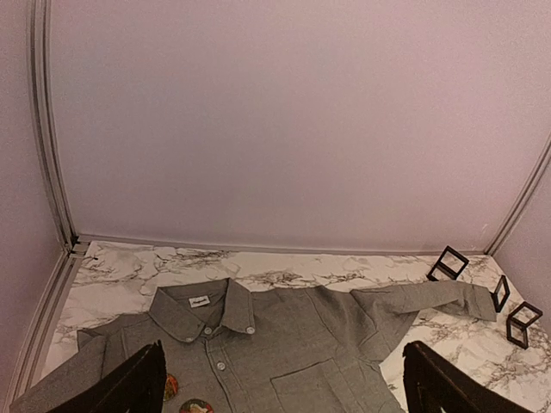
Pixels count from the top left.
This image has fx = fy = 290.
Input: Tell me the distance from the camera to the spot at <502, 86>. Use inches.
Output: 18.8 inches or so.
Input: depth of the spot at <414, 226>
Use inches.
Output: Roughly 26.4 inches.
Input: Taking depth into account, what's the distance between the spot at <108, 402> and the spot at <292, 246> (inches)?
Output: 23.0 inches or so.
Input: Estimate the camera's range to the spot at <354, 197>. Use inches.
Output: Roughly 23.2 inches from the viewpoint.
